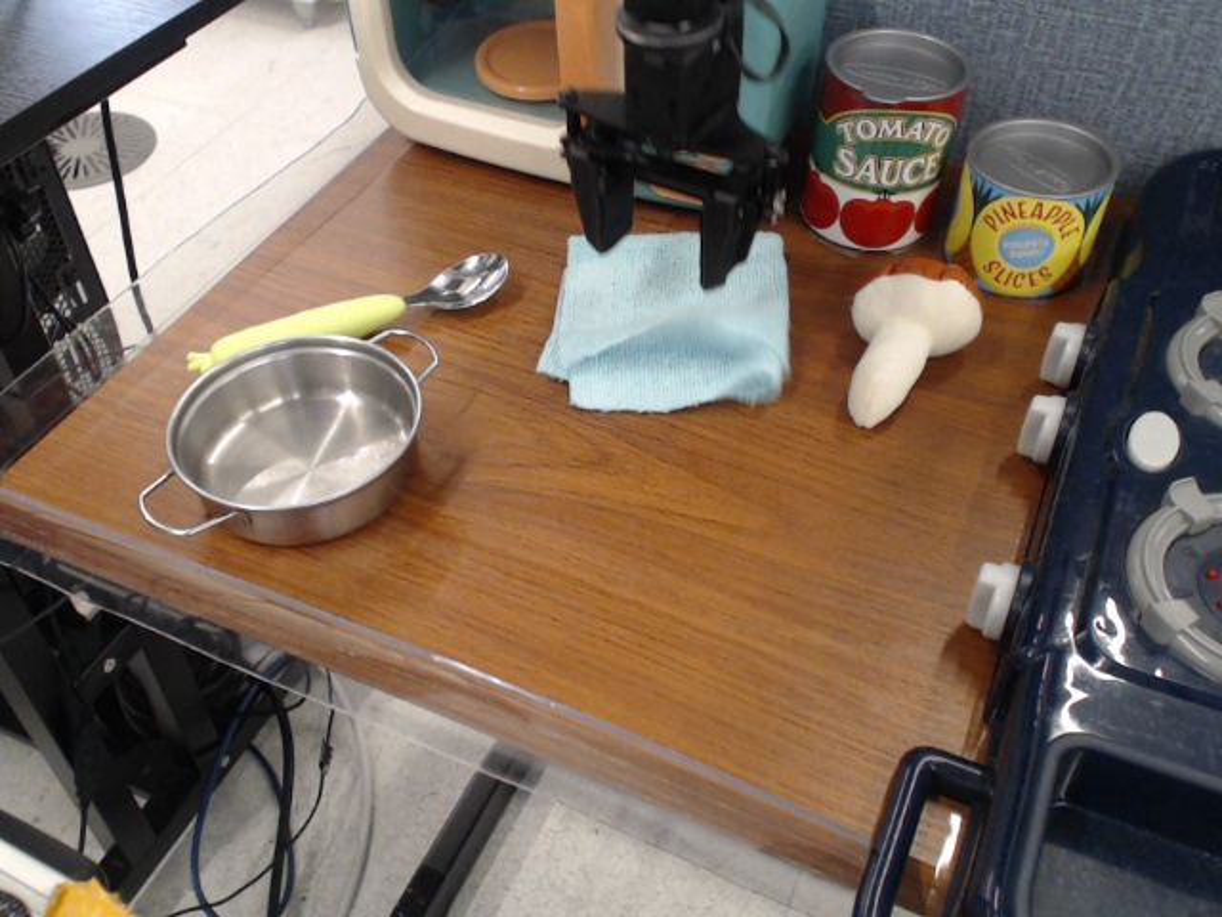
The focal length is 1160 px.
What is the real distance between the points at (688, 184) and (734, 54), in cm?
5.3
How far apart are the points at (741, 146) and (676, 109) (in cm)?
2.9
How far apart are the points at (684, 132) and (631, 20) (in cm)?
4.7
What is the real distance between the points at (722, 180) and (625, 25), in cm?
7.3
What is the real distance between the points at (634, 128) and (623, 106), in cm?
2.2
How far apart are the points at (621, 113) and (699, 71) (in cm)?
4.7
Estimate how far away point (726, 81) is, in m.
0.462
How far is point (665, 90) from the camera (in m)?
0.442
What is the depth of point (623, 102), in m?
0.480
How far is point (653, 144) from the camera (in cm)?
45.8
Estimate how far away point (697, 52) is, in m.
0.430
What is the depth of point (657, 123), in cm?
45.4
